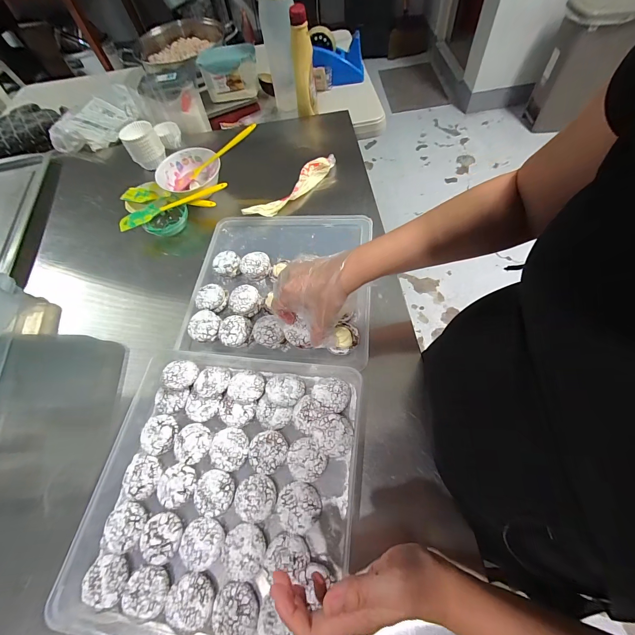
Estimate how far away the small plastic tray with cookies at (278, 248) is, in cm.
51.0
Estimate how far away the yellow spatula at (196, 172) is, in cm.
61.9
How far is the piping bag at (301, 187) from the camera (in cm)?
60.6
